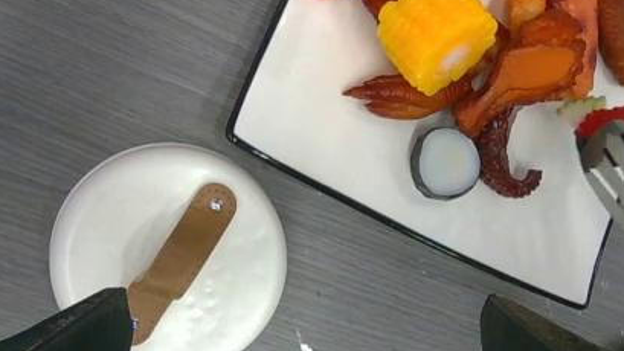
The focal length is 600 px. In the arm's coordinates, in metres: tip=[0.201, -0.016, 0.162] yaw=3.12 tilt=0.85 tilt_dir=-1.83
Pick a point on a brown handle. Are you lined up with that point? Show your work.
Brown handle: pixel (206, 218)
Going straight down, the gripper lands at: (233, 256)
Gap right in the image: about -0.012 m
Gap up in the image: about 0.017 m
Image right, in the arm's axes = (cos(yaw), sin(yaw)) = (cos(3.12), sin(3.12)) = (-1.000, 0.022)
Image up, in the arm's axes = (-sin(yaw), cos(yaw)) = (-0.022, -1.000)
Move = gap right * image right + gap up * image up = -0.012 * (-1.000, 0.022) + 0.017 * (-0.022, -1.000) = (0.012, -0.017) m
New position = tip + move = (0.201, -0.016) + (0.012, -0.017) = (0.213, -0.033) m
Distance to move = sqrt(0.012^2 + (-0.017)^2) = 0.021 m
Lined up (within 0.02 m)? 0.021 >= 0.02, so no
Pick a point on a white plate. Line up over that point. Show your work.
White plate: pixel (542, 241)
Going straight down, the gripper lands at: (233, 256)
Gap right in the image: about 0.167 m
Gap up in the image: about 0.005 m
Image right, in the arm's axes = (cos(yaw), sin(yaw)) = (cos(3.12), sin(3.12)) = (-1.000, 0.022)
Image up, in the arm's axes = (-sin(yaw), cos(yaw)) = (-0.022, -1.000)
Move = gap right * image right + gap up * image up = 0.167 * (-1.000, 0.022) + 0.005 * (-0.022, -1.000) = (-0.167, -0.001) m
New position = tip + move = (0.201, -0.016) + (-0.167, -0.001) = (0.034, -0.017) m
Distance to move = sqrt((-0.167)^2 + (-0.001)^2) = 0.167 m
Already lined up (within 0.02 m)? 0.167 >= 0.02, so no
